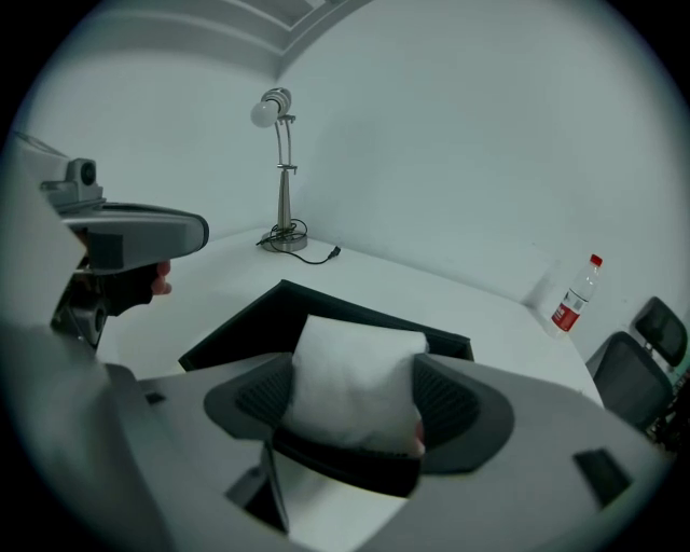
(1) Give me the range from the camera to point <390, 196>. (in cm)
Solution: Point <390, 196> sits about 43.5 cm away.
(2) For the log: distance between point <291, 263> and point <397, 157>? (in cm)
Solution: They're about 41.0 cm apart.
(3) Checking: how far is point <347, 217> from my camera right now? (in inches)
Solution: 20.7 in from the camera.
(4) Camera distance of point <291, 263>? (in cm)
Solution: Approximately 41.8 cm.
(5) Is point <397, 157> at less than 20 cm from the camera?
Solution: Nope
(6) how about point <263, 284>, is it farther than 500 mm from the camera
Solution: Nope
